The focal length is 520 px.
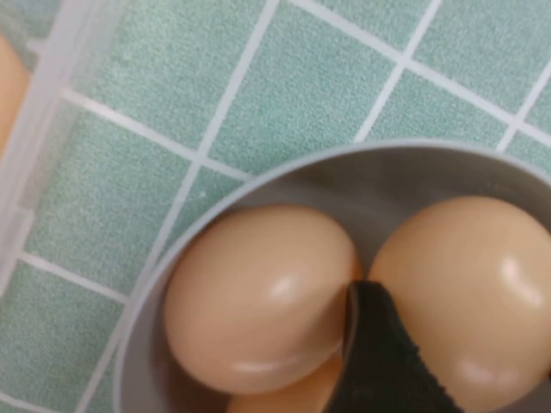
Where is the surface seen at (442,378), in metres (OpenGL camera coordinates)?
(0.036, -0.037, -0.117)

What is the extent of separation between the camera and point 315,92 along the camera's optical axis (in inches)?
6.90

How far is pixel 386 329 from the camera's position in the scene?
9.0 cm

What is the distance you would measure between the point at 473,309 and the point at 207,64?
0.110 metres

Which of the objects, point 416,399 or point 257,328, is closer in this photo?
point 416,399

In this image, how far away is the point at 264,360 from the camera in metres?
0.128

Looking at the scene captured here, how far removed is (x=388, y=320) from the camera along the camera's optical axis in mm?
95

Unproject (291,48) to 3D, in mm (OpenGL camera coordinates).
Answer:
(5, 53, -171)

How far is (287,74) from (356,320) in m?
0.103

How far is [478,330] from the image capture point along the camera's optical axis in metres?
0.110

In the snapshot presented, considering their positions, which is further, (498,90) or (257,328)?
(498,90)

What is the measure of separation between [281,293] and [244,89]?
0.250 feet

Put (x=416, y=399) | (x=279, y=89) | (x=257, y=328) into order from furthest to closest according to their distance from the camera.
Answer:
1. (x=279, y=89)
2. (x=257, y=328)
3. (x=416, y=399)

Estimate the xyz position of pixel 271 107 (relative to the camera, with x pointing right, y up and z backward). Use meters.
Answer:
(-0.002, 0.035, -0.175)

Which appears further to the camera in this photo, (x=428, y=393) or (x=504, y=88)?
(x=504, y=88)

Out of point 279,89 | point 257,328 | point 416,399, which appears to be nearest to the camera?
point 416,399

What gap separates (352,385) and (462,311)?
49 mm

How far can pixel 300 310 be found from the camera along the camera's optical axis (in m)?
0.128

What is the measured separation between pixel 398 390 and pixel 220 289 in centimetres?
6.6

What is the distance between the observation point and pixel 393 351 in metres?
0.083

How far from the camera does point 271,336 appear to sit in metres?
0.127

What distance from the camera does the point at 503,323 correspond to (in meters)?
0.110

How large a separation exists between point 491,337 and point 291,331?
1.76 inches
